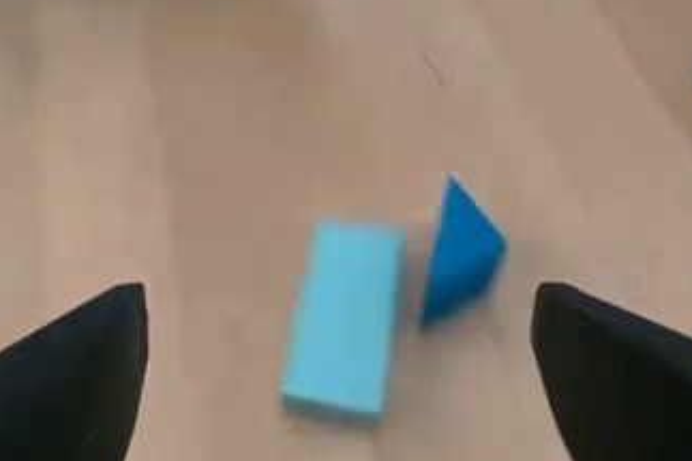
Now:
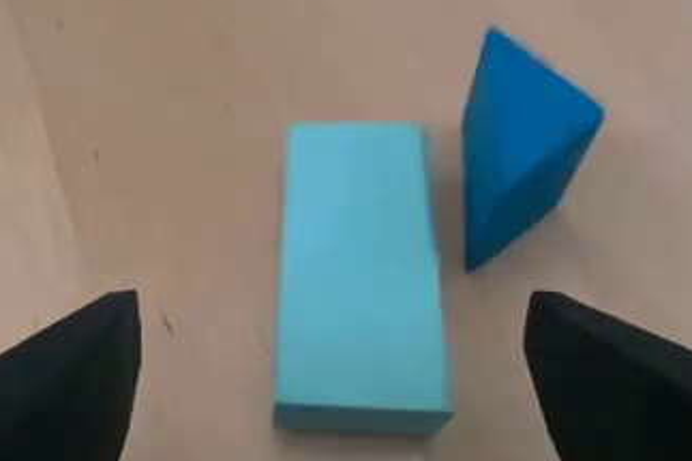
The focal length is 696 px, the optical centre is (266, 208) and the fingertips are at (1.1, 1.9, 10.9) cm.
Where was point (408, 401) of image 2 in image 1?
[359, 404]
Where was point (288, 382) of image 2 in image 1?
[291, 382]
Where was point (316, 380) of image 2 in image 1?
[307, 383]
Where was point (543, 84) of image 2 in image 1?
[474, 221]
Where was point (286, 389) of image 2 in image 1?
[289, 386]
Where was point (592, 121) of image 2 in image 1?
[496, 250]
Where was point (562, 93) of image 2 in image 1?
[484, 228]
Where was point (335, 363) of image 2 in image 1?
[316, 378]
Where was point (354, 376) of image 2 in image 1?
[327, 387]
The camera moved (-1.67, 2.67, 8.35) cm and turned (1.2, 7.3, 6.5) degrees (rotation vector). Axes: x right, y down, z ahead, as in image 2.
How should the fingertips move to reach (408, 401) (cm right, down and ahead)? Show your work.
Same point in image 1: (359, 404)
Lens distortion: small
Without the rotation = (359, 404) rotated by (-1.2, -7.3, -6.5) degrees = (292, 411)
Parallax in x = 292 − 408 = -116 px
Pixels from centre = 292 − 266 = 26 px
Depth = (focal length × move right − pixels from centre × move ahead) / parallax = (696 × (-1.67) − 26 × 8.35) / (-116) = (-1162.32 − 217.1) / (-116) = -1379.42 / (-116) = 11.9 cm
Right of the camera = (x − centre x) × depth / focal length = (408 − 266) × 11.9 / 696 = 2.4 cm
Down from the camera = (y − centre y) × depth / focal length = (401 − 208) × 11.9 / 696 = 3.3 cm
From the fingertips = (right, down, depth) − fingertips = (2.4, 3.3, 11.9) − (1.1, 1.9, 10.9) = (1.3, 1.4, 1.0) cm
Would closing now pinch that exact spot? maybe
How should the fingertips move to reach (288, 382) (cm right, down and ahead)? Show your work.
Same point in image 1: (291, 382)
Lens distortion: small
Without the rotation = (291, 382) rotated by (-1.2, -7.3, -6.5) degrees = (223, 399)
Parallax in x = 223 − 288 = -65 px
Pixels from centre = 223 − 266 = -43 px
Depth = (focal length × move right − pixels from centre × move ahead) / parallax = (696 × (-1.67) − (-43) × 8.35) / (-65) = (-1162.32 − (-359.05)) / (-65) = -803.27 / (-65) = 12.4 cm
Right of the camera = (x − centre x) × depth / focal length = (288 − 266) × 12.4 / 696 = 0.4 cm
Down from the camera = (y − centre y) × depth / focal length = (382 − 208) × 12.4 / 696 = 3.1 cm
From the fingertips = (right, down, depth) − fingertips = (0.4, 3.1, 12.4) − (1.1, 1.9, 10.9) = (-0.7, 1.2, 1.5) cm
Would closing now pinch that exact spot? maybe
